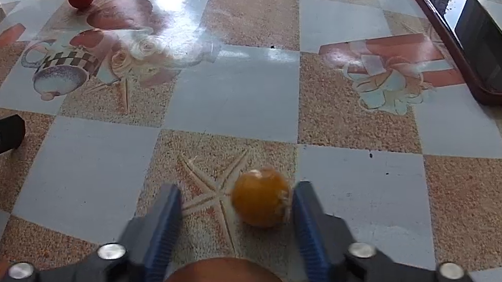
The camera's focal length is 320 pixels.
- Would pushing the orange located at (261,193) away from the phone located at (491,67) send it rightward in this image?
= no
- Suppose the orange located at (261,193) leans over sideways onto the phone. Which side of the orange located at (261,193) should be propped, right or left, camera's view?
= right
- To touch the phone, would the camera have to travel farther than the orange located at (261,193) is from it?
= yes
